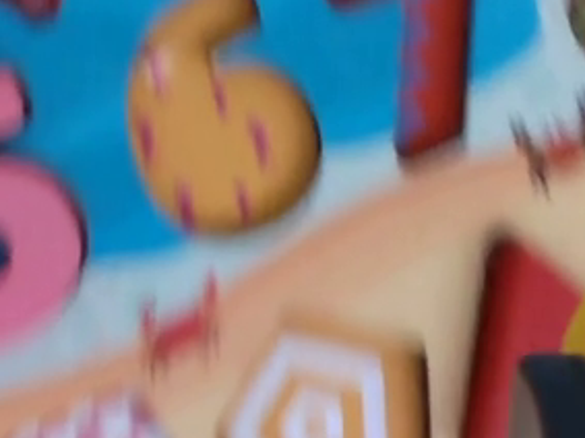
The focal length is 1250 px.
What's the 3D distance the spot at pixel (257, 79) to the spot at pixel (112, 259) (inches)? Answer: It's about 1.5 in.
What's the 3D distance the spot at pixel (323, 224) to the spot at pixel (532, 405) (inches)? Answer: It's about 4.3 in.
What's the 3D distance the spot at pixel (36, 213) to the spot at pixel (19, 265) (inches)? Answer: It's about 0.3 in.
